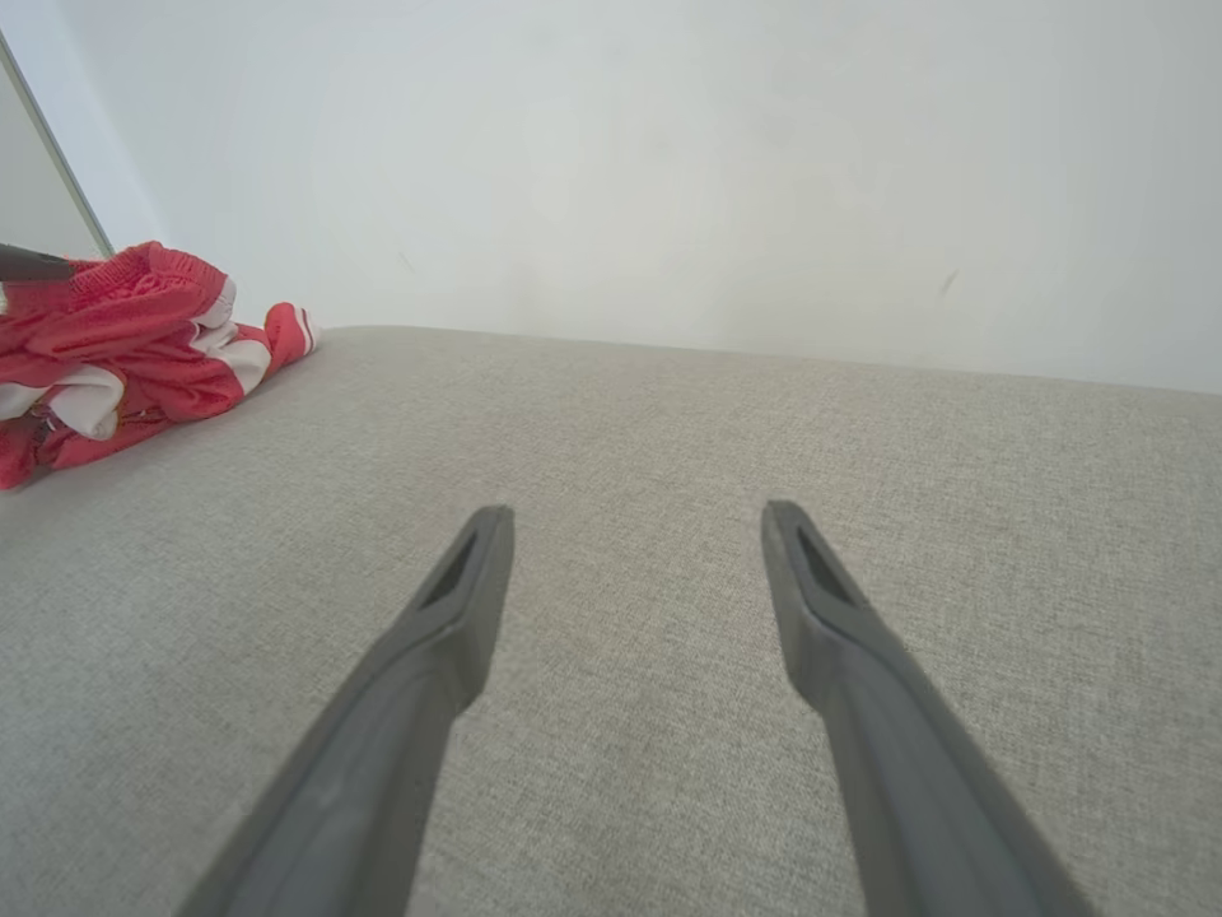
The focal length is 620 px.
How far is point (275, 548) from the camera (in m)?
0.264
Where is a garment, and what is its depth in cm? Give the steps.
Pixel: (56, 371)
Opposite edges: (62, 282), (124, 447)
Size in pixels = sqrt((124 - 62)^2 + (447 - 282)^2) = 176 px
True size: about 10.2 cm
Depth = focal length * true size / size in pixels = 620 * 10.2 / 176 = 35.9 cm
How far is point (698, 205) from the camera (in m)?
0.519
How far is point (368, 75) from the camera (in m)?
0.618
